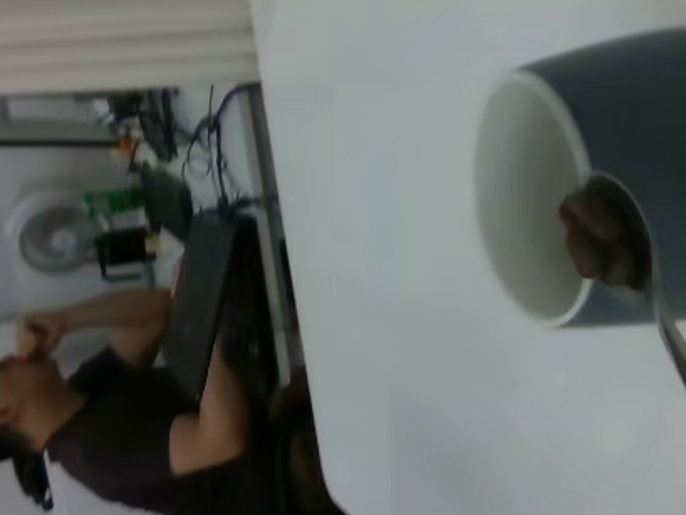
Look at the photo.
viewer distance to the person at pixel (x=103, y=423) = 1.90 m
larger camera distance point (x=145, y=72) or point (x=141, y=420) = Point (x=141, y=420)
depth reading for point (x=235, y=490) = 1.92 m
